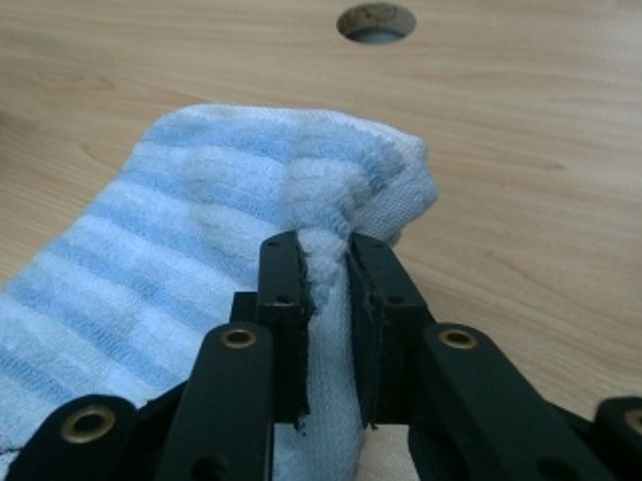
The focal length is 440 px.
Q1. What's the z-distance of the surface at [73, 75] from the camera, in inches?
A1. 10.3

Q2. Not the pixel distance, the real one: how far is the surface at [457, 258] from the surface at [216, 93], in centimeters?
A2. 16.0

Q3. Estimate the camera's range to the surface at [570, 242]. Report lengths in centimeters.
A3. 18.1

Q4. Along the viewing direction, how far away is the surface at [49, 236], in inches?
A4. 7.5

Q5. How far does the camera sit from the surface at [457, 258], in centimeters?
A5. 17.8

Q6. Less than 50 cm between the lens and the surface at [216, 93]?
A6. Yes

